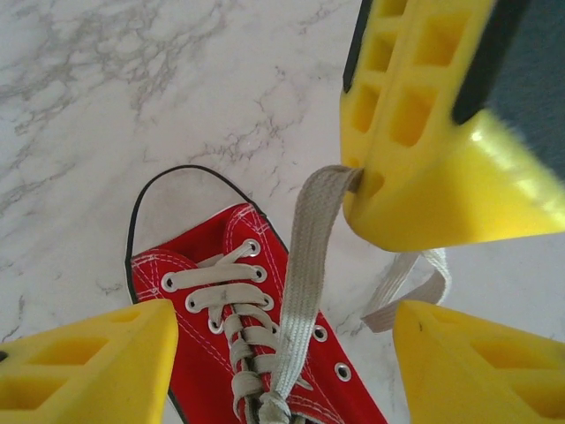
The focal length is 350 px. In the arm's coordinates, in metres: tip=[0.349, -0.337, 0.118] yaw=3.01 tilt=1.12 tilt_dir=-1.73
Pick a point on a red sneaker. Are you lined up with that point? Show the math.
Red sneaker: pixel (221, 269)
Where the gripper would land if it went straight down: (284, 318)
Error right in the image ≈ -0.028 m
Error up in the image ≈ 0.041 m
Image right, in the arm's axes = (cos(yaw), sin(yaw)) = (cos(3.01), sin(3.01)) = (-0.991, 0.131)
Image up, in the arm's axes = (-sin(yaw), cos(yaw)) = (-0.131, -0.991)
Move = error right × image right + error up × image up = -0.028 × (-0.991, 0.131) + 0.041 × (-0.131, -0.991) = (0.022, -0.044) m
Target = tip + move = (0.349, -0.337) + (0.022, -0.044) = (0.371, -0.381) m
Distance to move = √(0.022² + (-0.044)²) = 0.049 m
Lined up (within 0.02 m)? 0.049 ≥ 0.02, so no
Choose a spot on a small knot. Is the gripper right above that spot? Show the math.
Small knot: pixel (274, 411)
Where the gripper would land if it went straight down: (284, 318)
Error right in the image ≈ -0.001 m
Error up in the image ≈ -0.020 m
Image right, in the arm's axes = (cos(yaw), sin(yaw)) = (cos(3.01), sin(3.01)) = (-0.991, 0.131)
Image up, in the arm's axes = (-sin(yaw), cos(yaw)) = (-0.131, -0.991)
Move = error right × image right + error up × image up = -0.001 × (-0.991, 0.131) + (-0.020) × (-0.131, -0.991) = (0.004, 0.020) m
Target = tip + move = (0.349, -0.337) + (0.004, 0.020) = (0.353, -0.317) m
Distance to move = √(0.004² + 0.020²) = 0.02040 m
Lined up (within 0.02 m)? 0.02040 ≥ 0.02, so no
